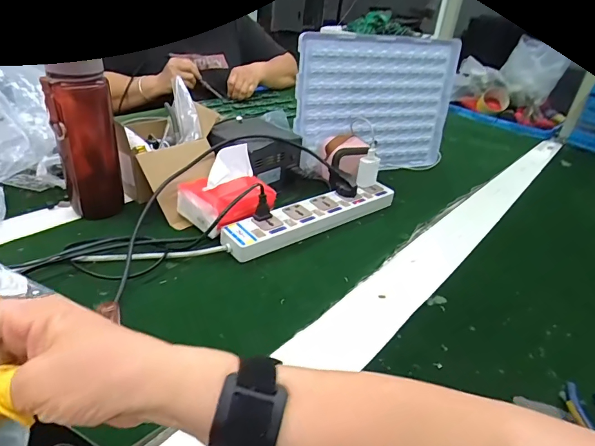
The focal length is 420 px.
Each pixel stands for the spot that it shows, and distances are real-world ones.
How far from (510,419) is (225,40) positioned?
4.194 ft

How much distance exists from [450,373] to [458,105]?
0.98m

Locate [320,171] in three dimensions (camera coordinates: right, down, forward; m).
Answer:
(0.042, -0.097, 0.780)

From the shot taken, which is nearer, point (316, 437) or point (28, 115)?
point (316, 437)

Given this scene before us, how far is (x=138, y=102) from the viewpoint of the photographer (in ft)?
3.76

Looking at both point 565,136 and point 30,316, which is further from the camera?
point 565,136

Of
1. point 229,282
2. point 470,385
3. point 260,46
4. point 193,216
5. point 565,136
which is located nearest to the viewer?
point 470,385

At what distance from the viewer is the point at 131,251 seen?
1.733 ft

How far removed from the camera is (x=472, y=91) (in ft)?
3.85

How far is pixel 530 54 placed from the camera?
1146 mm

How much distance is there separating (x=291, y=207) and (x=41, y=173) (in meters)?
0.36

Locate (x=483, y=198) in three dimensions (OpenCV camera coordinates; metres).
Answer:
(0.388, -0.052, 0.873)

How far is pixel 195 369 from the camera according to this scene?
0.23 metres

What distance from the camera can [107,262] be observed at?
0.54m

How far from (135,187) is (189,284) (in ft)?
0.72

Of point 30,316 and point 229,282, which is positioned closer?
point 30,316

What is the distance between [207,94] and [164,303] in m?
0.81

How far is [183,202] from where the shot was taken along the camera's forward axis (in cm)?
60.9

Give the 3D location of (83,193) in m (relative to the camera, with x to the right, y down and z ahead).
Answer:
(-0.309, -0.042, 0.605)

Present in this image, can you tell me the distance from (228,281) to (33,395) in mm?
334

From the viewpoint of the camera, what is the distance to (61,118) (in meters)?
0.54

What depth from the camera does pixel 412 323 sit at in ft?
1.66

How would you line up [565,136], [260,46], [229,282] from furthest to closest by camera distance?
[260,46]
[565,136]
[229,282]
